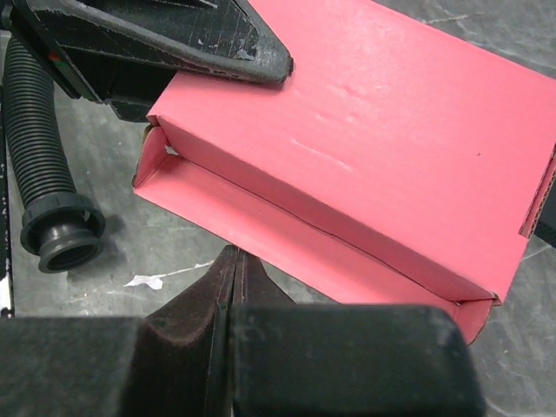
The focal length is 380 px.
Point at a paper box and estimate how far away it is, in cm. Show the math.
Location: (369, 171)
Edge pixels: (177, 75), (532, 227)
Size in the image = √((532 - 177)² + (227 - 75)²) = 386 px
Real size ≈ 12.6 cm
Distance = focal length × real size / size in the image = 380 × 12.6 / 386 = 12.4 cm
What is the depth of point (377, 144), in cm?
12.3
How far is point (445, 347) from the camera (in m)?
0.032
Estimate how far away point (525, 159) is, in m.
0.119
